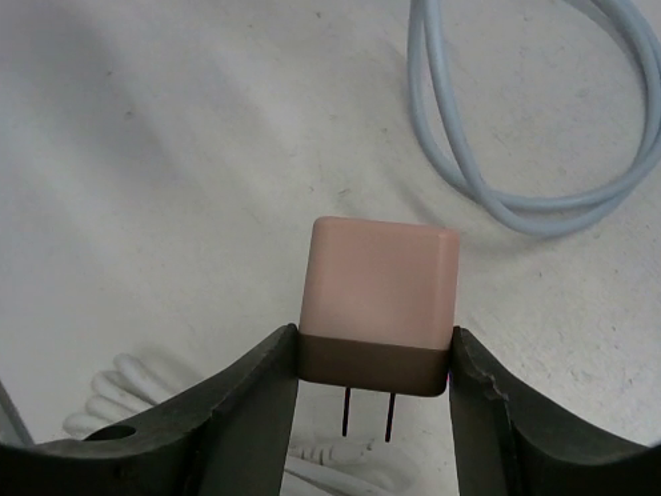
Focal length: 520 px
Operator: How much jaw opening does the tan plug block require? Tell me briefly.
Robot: About 39 millimeters.
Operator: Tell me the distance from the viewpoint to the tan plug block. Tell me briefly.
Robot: Depth: 134 millimeters.
